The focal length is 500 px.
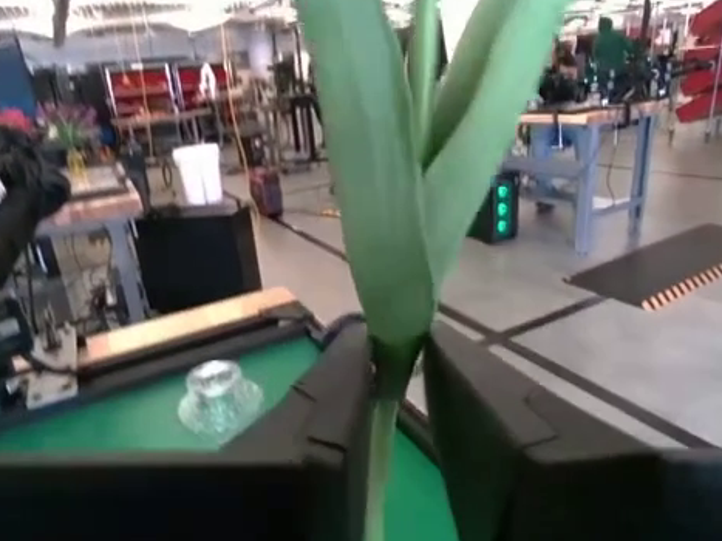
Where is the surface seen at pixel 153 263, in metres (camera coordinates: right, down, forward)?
(-1.075, -0.037, 2.552)

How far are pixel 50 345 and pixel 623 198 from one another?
3918 mm

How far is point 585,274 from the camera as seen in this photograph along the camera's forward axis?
3009 millimetres

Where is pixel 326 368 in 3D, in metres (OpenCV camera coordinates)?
(-0.006, 0.016, 0.081)

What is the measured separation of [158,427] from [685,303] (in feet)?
9.114

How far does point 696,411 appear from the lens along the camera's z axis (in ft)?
5.940

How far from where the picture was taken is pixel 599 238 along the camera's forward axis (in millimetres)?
3528

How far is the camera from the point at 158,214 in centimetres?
252.1

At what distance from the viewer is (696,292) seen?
2.685 m

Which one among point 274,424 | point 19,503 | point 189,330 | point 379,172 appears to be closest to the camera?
point 19,503

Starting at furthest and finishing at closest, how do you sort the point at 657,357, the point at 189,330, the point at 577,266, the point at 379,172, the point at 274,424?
1. the point at 577,266
2. the point at 657,357
3. the point at 189,330
4. the point at 379,172
5. the point at 274,424

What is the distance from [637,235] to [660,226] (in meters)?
0.268

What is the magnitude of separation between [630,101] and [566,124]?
0.495 m

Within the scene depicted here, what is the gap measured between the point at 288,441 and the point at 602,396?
2.128 m

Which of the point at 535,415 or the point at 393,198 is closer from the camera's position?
the point at 535,415

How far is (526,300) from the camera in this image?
2.753 metres

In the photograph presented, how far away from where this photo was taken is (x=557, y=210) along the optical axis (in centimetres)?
424.3

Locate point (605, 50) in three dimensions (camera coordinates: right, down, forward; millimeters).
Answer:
(1665, -1506, 3441)

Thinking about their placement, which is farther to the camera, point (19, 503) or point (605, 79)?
point (605, 79)

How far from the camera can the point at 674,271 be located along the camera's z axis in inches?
116.31

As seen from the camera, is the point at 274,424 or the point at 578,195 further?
the point at 578,195

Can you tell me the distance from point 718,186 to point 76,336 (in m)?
5.190

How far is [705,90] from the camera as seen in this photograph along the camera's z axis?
4608 mm
